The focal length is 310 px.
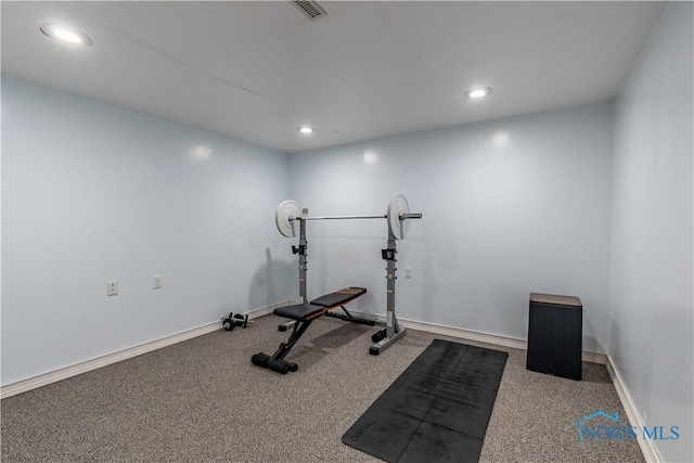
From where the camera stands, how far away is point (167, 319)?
3.24m

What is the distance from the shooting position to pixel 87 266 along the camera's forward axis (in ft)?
8.75

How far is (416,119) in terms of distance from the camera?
3244mm

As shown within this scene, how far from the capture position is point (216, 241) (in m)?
3.75

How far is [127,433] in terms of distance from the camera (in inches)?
73.5

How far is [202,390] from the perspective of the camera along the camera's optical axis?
235 centimetres

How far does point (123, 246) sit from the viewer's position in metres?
2.90

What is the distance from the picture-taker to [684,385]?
50.9 inches

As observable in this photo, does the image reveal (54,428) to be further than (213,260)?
No

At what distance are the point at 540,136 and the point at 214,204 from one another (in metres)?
3.56

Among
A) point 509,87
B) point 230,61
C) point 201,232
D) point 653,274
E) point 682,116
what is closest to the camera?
point 682,116

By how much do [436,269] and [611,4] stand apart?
2589 mm

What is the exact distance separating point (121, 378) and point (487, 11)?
3531 mm

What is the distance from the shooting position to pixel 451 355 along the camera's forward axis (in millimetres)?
2986

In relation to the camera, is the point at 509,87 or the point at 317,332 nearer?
the point at 509,87

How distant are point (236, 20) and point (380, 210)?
269 centimetres

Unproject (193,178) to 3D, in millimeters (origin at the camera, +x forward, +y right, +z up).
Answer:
(3498, -1711, 593)

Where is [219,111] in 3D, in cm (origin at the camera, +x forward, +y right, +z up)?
(300, -122, 115)

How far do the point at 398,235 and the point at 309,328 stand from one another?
1.57 metres

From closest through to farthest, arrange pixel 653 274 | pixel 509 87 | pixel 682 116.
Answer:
pixel 682 116, pixel 653 274, pixel 509 87

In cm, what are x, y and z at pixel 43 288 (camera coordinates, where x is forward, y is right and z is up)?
(243, -235, -45)

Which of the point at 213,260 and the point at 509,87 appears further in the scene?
the point at 213,260

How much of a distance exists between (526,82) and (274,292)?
3.80 meters
